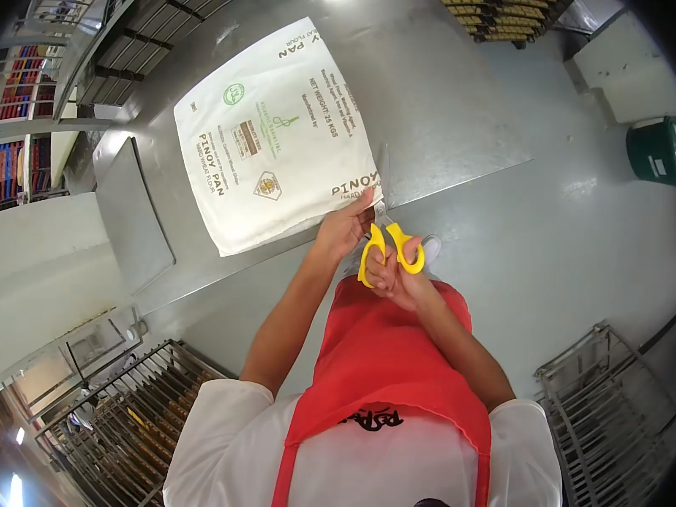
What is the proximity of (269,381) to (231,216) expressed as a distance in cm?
36.0

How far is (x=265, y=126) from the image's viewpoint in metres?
0.48

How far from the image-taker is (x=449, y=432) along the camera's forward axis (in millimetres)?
184

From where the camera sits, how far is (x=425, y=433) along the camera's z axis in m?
0.19

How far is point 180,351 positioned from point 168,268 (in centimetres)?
206.1

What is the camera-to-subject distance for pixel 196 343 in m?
2.17

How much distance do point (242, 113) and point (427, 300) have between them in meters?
0.53

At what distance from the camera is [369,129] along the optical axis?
44.0 cm

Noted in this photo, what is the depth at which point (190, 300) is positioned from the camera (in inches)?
71.59

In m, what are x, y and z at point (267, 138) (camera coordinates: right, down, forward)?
(-0.143, -0.240, 0.486)

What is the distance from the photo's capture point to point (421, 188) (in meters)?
0.45

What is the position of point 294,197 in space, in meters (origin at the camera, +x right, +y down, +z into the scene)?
(-0.085, -0.113, 0.503)

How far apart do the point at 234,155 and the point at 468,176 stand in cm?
48.0

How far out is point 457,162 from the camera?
0.42m

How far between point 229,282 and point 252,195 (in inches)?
45.32

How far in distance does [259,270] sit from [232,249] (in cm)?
88.4

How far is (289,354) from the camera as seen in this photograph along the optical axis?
1.319 ft

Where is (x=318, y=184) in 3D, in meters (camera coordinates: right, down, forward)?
(-0.036, -0.132, 0.482)

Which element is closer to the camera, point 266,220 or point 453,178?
point 453,178
